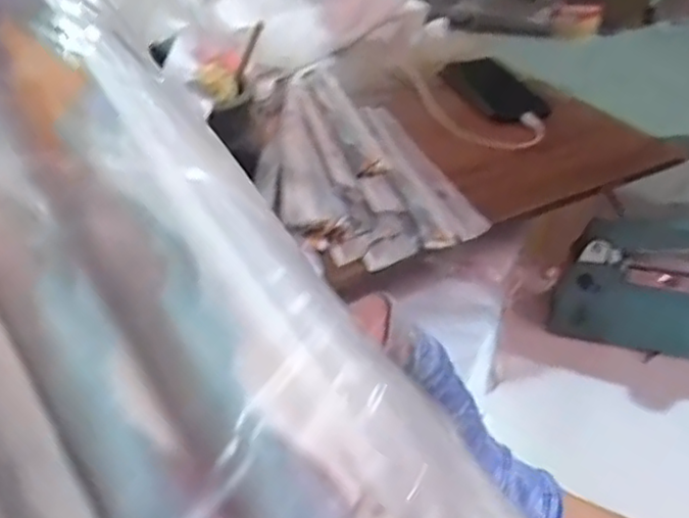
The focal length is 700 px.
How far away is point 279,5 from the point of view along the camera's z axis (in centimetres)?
174.5

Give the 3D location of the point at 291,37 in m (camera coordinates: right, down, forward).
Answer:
(-0.133, -0.553, 1.757)

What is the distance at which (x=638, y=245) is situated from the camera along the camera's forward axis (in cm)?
70.2

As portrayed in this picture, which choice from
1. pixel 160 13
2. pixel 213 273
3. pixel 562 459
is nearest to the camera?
pixel 213 273

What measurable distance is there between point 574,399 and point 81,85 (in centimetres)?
59.9

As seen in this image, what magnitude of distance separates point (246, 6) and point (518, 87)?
106.4 centimetres

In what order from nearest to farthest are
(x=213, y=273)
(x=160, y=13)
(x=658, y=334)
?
(x=213, y=273) < (x=658, y=334) < (x=160, y=13)

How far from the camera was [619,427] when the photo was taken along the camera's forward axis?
0.663 meters

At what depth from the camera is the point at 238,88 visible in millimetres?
688

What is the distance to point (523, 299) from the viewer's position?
834 millimetres

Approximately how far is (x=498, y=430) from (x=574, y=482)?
0.279 feet

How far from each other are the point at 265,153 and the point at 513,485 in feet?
1.750

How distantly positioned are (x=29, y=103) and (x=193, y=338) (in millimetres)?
85

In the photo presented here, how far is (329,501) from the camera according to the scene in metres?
0.111

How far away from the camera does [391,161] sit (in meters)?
0.726

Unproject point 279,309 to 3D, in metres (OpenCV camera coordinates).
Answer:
(-0.013, 0.010, 0.144)

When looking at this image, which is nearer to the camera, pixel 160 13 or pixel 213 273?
pixel 213 273

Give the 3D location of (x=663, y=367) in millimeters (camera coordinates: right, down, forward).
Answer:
(327, 111, 721)

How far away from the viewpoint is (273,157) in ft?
2.344

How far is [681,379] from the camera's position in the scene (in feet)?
2.343

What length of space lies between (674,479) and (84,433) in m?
0.668

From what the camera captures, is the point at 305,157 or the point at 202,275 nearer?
the point at 202,275

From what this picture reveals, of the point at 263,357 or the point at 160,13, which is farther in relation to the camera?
the point at 160,13
